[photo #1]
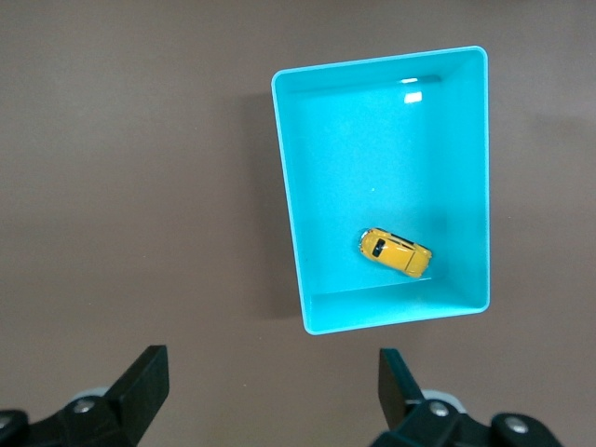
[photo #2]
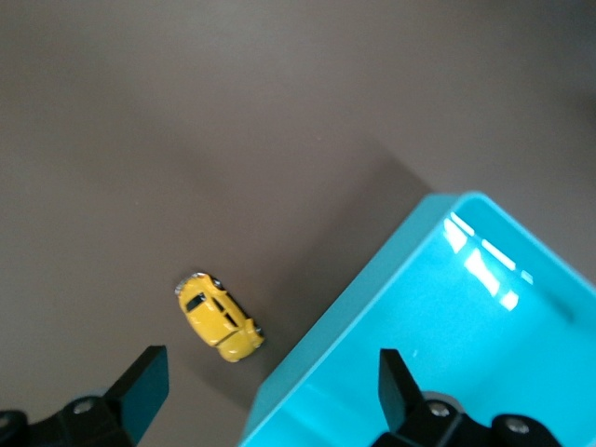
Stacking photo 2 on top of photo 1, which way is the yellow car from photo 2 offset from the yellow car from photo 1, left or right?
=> Left.
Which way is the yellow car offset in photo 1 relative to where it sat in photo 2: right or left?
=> Right.
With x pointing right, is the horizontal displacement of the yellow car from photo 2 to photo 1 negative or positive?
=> Positive.
